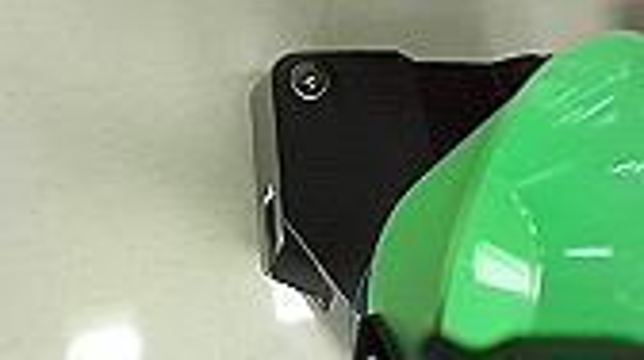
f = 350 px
The spot at pixel (588,224) sits 18.4 centimeters from the camera.
The Euclidean distance from the spot at pixel (634,70) to the spot at pixel (335,40) measures 73.3 centimeters.
The image puts the spot at pixel (335,40) at a depth of 84.9 centimeters.
The estimated depth of the spot at pixel (293,24) from the camera is 83.2 centimeters.
